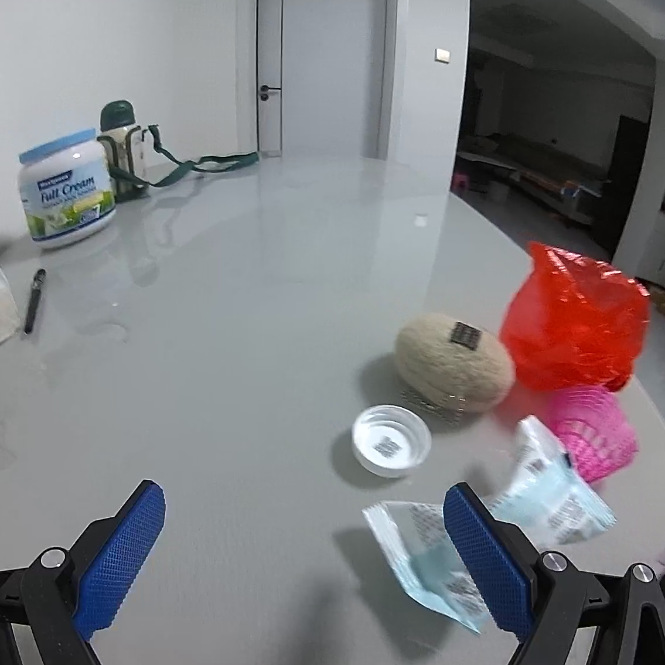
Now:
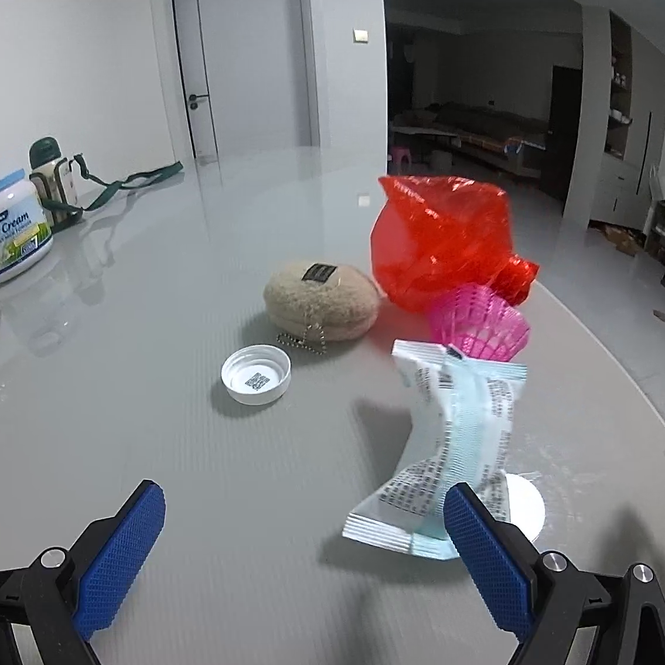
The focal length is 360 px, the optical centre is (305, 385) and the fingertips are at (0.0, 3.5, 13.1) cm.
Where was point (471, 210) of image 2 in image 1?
[614, 303]
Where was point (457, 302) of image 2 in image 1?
[585, 400]
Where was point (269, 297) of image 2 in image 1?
[405, 350]
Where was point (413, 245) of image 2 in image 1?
[554, 325]
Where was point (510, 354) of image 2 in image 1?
[612, 469]
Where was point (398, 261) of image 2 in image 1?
[535, 338]
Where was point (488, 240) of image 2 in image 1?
[624, 339]
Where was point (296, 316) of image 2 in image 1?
[437, 380]
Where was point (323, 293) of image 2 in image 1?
[472, 362]
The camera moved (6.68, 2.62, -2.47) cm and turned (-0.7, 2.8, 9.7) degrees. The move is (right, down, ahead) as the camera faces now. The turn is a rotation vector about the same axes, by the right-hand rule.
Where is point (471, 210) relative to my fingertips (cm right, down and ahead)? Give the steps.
Same point in image 1: (614, 303)
Lens distortion: too large to triangulate
Estimated depth ~ 18.7 cm
Right of the camera ~ 10.3 cm
Down from the camera ~ -10.9 cm
From the fingertips = (right, down, depth) - fingertips = (10.3, -10.9, 18.7) - (0.0, 3.5, 13.1) = (10.3, -14.4, 5.6) cm
Between the fingers? no
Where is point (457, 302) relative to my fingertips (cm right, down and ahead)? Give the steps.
Same point in image 1: (585, 400)
Lens distortion: too large to triangulate
Estimated depth ~ 19.4 cm
Right of the camera ~ 9.0 cm
Down from the camera ~ -4.9 cm
From the fingertips = (right, down, depth) - fingertips = (9.0, -4.9, 19.4) - (0.0, 3.5, 13.1) = (9.0, -8.4, 6.3) cm
Between the fingers? no
